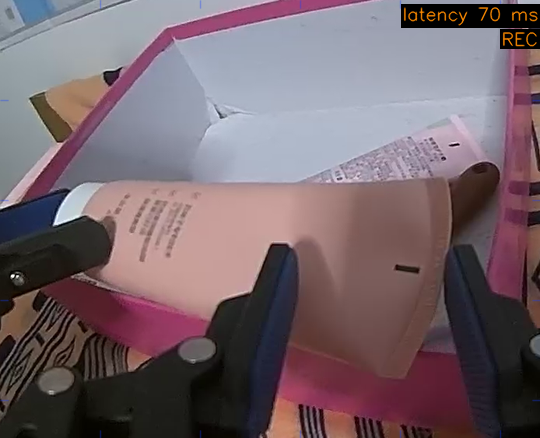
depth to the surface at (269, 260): 4.4 inches
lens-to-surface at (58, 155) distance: 12.5 inches
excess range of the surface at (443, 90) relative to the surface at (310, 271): 7.6 inches
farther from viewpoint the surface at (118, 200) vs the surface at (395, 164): The surface at (395, 164)
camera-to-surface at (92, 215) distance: 7.4 inches
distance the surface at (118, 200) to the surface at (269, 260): 3.7 inches
